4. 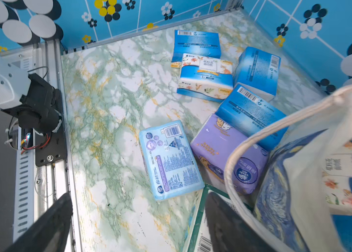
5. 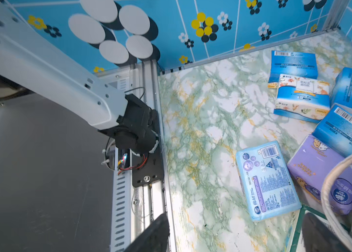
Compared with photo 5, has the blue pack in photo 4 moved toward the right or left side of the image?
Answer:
Left.
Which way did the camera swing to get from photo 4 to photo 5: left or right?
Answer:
Left.
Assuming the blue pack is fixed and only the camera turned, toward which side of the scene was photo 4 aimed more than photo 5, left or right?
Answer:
Right.
